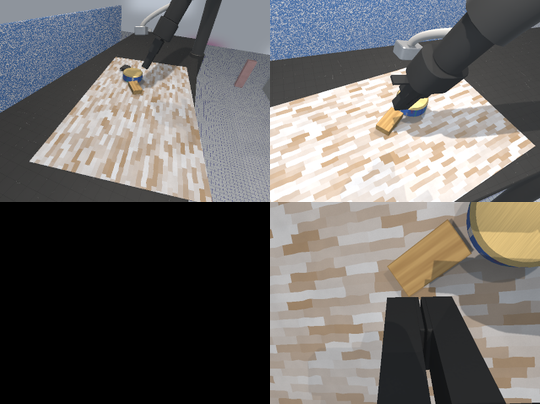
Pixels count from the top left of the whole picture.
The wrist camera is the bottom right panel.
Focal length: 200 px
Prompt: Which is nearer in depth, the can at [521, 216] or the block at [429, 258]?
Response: The can is nearer the lens.

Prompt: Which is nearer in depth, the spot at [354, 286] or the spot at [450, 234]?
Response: The spot at [450, 234] is nearer the lens.

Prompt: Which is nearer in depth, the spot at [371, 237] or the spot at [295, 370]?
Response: The spot at [371, 237] is nearer the lens.

